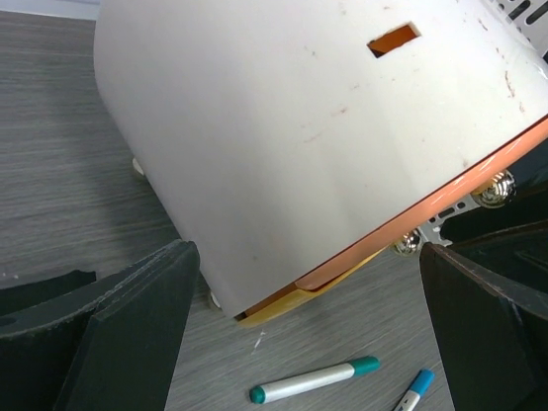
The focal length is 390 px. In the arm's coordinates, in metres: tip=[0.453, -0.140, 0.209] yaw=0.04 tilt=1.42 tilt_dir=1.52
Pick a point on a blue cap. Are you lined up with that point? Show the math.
Blue cap: pixel (422, 380)
Going straight down, the gripper lands at: (308, 252)
Error right in the picture ≈ 0.223 m
Error up in the picture ≈ -0.022 m
Picture right, in the arm's axes = (cos(yaw), sin(yaw)) = (cos(0.04), sin(0.04)) = (0.999, 0.040)
Picture up, in the arm's axes = (-sin(yaw), cos(yaw)) = (-0.040, 0.999)
Move = error right × picture right + error up × picture up = 0.223 × (0.999, 0.040) + (-0.022) × (-0.040, 0.999) = (0.224, -0.013) m
New position = tip + move = (0.453, -0.140) + (0.224, -0.013) = (0.677, -0.153) m
Distance to move = √(0.224² + (-0.013)²) = 0.224 m
Lined up (within 0.02 m)? 0.224 ≥ 0.02, so no
